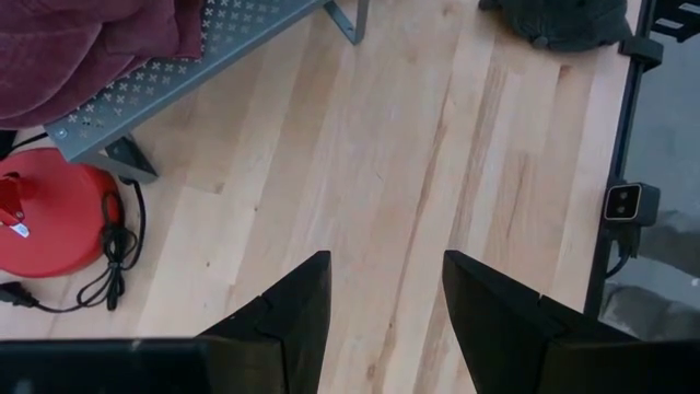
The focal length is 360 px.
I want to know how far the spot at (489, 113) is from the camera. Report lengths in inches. The depth is 18 in.
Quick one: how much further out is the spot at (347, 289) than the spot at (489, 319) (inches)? I'd say 14 in.
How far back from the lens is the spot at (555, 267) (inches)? 17 in.
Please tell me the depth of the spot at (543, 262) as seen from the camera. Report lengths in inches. Close to 17 in.
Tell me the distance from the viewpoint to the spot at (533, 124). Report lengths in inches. 18 in from the camera.
